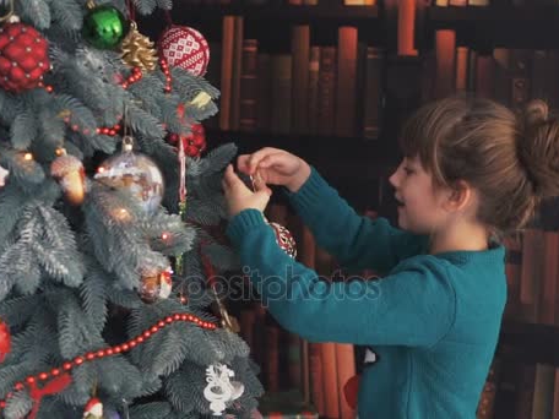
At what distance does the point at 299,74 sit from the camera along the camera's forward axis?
2.39 meters

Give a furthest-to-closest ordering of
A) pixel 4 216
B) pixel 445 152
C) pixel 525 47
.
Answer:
pixel 525 47 → pixel 445 152 → pixel 4 216

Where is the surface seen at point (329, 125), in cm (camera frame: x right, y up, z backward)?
(13, 22, -239)

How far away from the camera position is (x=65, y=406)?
1.37m

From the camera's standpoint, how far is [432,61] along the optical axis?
7.40ft

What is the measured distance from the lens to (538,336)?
7.38 ft

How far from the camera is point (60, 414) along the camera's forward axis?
1361 mm

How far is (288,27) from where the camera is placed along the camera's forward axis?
8.02 ft

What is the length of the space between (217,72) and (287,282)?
3.87 ft

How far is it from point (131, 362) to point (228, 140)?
118 cm

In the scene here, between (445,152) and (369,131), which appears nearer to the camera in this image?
(445,152)

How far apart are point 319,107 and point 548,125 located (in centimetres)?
103

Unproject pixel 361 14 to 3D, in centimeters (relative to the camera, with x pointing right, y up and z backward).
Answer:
(21, 51, -235)

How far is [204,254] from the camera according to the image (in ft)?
4.95

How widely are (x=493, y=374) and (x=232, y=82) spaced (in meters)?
1.03

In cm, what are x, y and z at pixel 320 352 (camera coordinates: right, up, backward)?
(11, -39, -243)

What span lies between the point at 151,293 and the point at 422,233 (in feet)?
1.56

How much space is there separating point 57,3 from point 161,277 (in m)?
0.43

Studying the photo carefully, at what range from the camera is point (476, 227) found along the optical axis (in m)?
1.48

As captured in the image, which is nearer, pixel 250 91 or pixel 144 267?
pixel 144 267

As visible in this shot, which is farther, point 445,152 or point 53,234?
point 445,152

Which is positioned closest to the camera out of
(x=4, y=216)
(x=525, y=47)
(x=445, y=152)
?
(x=4, y=216)

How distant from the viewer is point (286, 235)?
1552 mm
